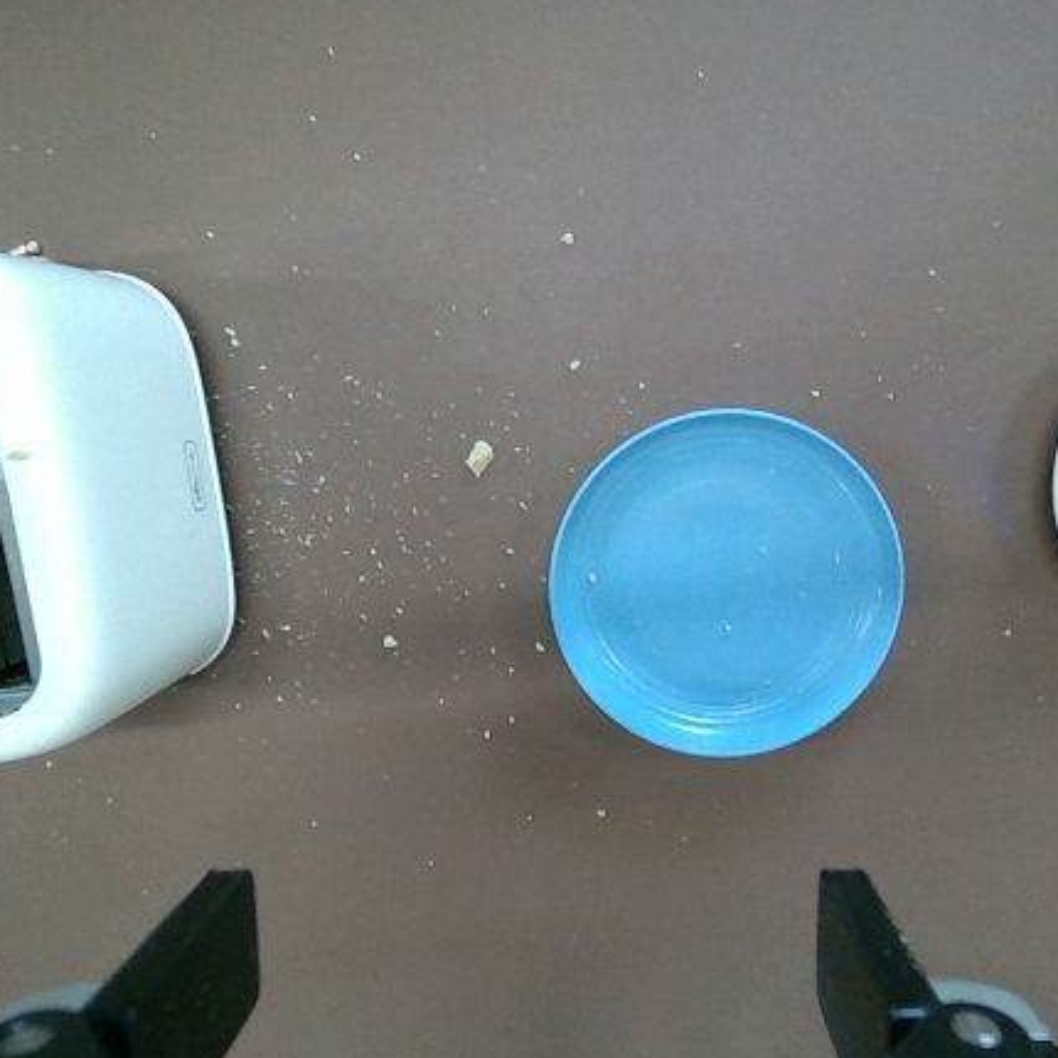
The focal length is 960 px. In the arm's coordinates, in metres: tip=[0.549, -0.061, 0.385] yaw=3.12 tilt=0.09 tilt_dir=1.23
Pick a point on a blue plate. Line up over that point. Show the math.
Blue plate: pixel (727, 567)
Going straight down, the gripper lands at: (602, 525)
Gap right in the picture ≈ 0.071 m
Gap up in the picture ≈ -0.025 m
Picture right, in the arm's axes = (cos(yaw), sin(yaw)) = (cos(3.12), sin(3.12)) = (-1.000, 0.022)
Picture up, in the arm's axes = (-sin(yaw), cos(yaw)) = (-0.022, -1.000)
Move = gap right × picture right + gap up × picture up = 0.071 × (-1.000, 0.022) + (-0.025) × (-0.022, -1.000) = (-0.070, 0.027) m
Goal = tip + move = (0.549, -0.061) + (-0.070, 0.027) = (0.479, -0.034) m
Length of the move = √((-0.070)² + 0.027²) = 0.075 m
Already lined up (within 0.02 m)? 0.075 ≥ 0.02, so no
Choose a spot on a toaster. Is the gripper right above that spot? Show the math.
Toaster: pixel (28, 389)
Going straight down, the gripper lands at: (602, 525)
Gap right in the picture ≈ -0.229 m
Gap up in the picture ≈ 0.083 m
Picture right, in the arm's axes = (cos(yaw), sin(yaw)) = (cos(3.12), sin(3.12)) = (-1.000, 0.022)
Picture up, in the arm's axes = (-sin(yaw), cos(yaw)) = (-0.022, -1.000)
Move = gap right × picture right + gap up × picture up = -0.229 × (-1.000, 0.022) + 0.083 × (-0.022, -1.000) = (0.227, -0.088) m
Goal = tip + move = (0.549, -0.061) + (0.227, -0.088) = (0.776, -0.149) m
Length of the move = √(0.227² + (-0.088)²) = 0.243 m
Lined up (within 0.02 m)? 0.243 ≥ 0.02, so no
